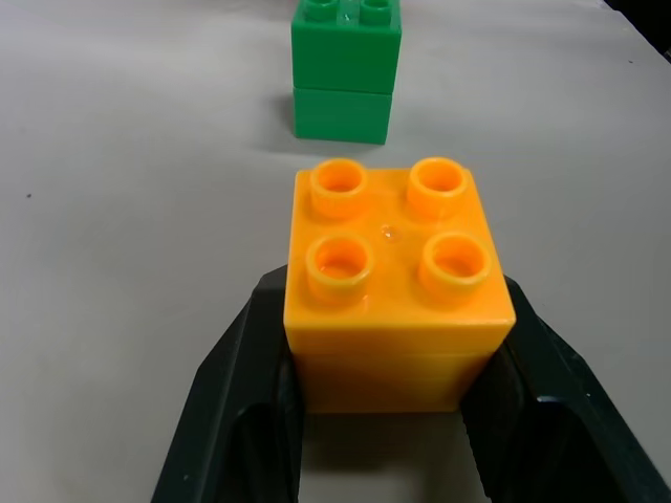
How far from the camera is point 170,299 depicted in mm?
103

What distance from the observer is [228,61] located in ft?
0.577

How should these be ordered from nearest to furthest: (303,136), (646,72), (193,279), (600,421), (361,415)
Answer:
1. (600,421)
2. (361,415)
3. (193,279)
4. (303,136)
5. (646,72)

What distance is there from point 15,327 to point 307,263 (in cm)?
8.3

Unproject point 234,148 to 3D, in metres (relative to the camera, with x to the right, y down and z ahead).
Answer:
(-0.035, -0.035, 0.142)

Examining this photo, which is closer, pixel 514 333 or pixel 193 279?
pixel 514 333

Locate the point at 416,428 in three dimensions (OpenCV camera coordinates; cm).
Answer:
(1.5, 3.4, 7.8)

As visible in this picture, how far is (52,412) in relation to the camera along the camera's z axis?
8.5 centimetres

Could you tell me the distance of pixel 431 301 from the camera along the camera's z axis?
6.2 centimetres

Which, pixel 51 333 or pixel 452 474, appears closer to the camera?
pixel 452 474

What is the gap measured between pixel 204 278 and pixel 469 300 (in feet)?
0.229

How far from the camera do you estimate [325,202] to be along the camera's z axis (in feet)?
0.230

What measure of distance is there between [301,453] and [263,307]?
1.06 inches

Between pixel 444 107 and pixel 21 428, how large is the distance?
6.28 inches

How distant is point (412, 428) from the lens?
78 mm

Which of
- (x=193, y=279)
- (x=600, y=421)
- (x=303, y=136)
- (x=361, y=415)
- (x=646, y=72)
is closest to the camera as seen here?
(x=600, y=421)

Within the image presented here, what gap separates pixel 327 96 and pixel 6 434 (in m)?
0.117

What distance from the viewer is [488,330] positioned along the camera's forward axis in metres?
0.062

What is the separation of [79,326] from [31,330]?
0.036 feet

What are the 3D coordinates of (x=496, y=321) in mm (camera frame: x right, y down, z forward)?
(24, 11, 61)

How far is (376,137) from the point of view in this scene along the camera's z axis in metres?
0.143

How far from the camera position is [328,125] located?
0.139 m

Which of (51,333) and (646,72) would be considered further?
(646,72)
